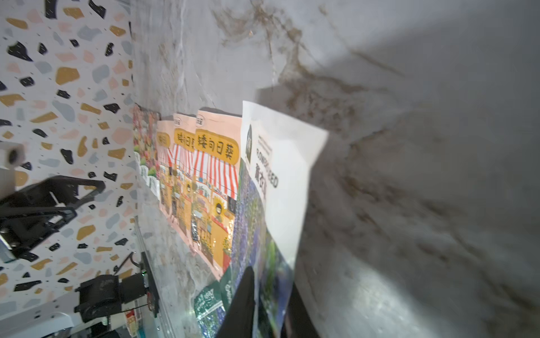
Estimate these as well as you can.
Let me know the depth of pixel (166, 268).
0.413m.
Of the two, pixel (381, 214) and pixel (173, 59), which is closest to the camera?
Pixel (381, 214) is closer to the camera.
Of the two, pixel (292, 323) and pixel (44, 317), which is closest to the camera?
It's pixel (292, 323).
